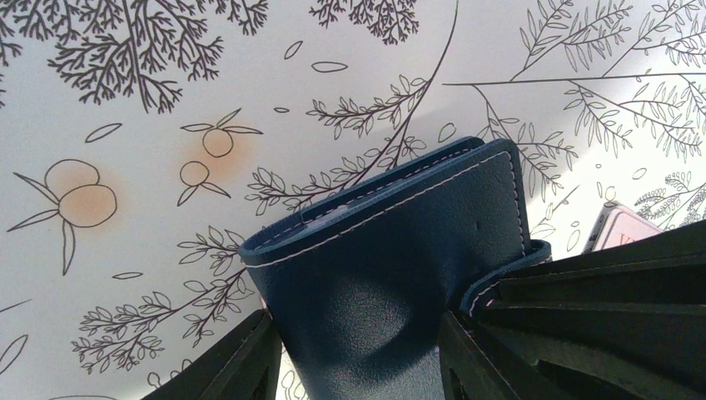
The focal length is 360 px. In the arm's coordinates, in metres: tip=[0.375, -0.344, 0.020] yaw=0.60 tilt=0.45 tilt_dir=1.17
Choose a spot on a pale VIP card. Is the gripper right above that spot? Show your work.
Pale VIP card: pixel (626, 229)
Going straight down, the gripper lands at: (361, 329)
Error right in the picture ≈ 0.113 m
Error up in the picture ≈ 0.011 m
Picture right, in the arm's axes = (cos(yaw), sin(yaw)) = (cos(0.60), sin(0.60)) = (0.825, 0.565)
Picture up, in the arm's axes = (-sin(yaw), cos(yaw)) = (-0.565, 0.825)
Move = error right · picture right + error up · picture up = 0.113 · (0.825, 0.565) + 0.011 · (-0.565, 0.825) = (0.087, 0.073) m
Target = tip + move = (0.375, -0.344) + (0.087, 0.073) = (0.462, -0.271) m
Length of the move = √(0.087² + 0.073²) = 0.114 m
Lined up (within 0.02 m)? 0.114 ≥ 0.02, so no
